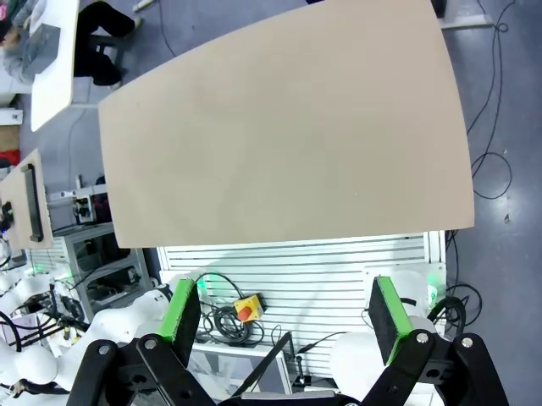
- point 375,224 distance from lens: 68.9 cm
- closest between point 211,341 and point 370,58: point 370,58
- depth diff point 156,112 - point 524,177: -23.9 cm
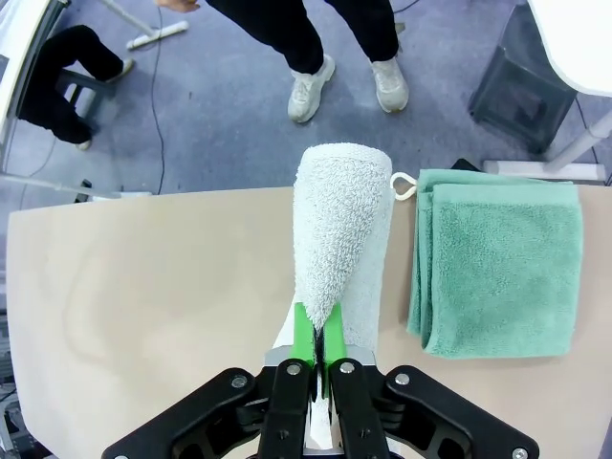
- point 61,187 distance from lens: 137.3 cm
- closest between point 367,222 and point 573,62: point 367,222
